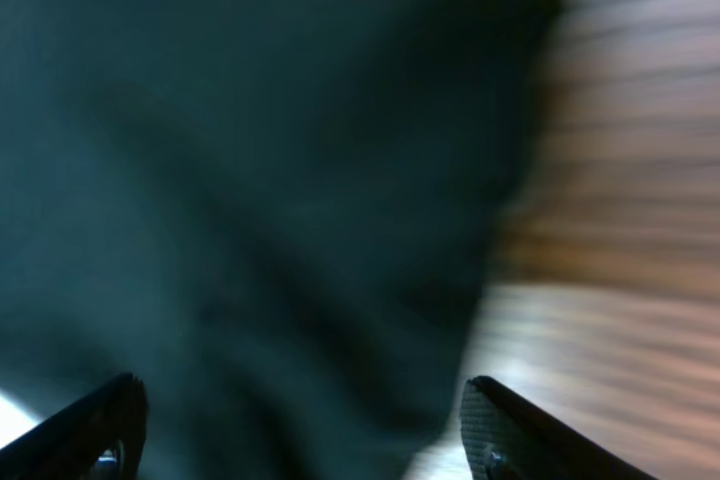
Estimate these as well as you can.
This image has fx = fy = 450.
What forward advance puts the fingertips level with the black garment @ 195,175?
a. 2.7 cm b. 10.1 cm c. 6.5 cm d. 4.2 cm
c
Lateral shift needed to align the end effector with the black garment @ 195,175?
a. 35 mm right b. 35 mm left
b
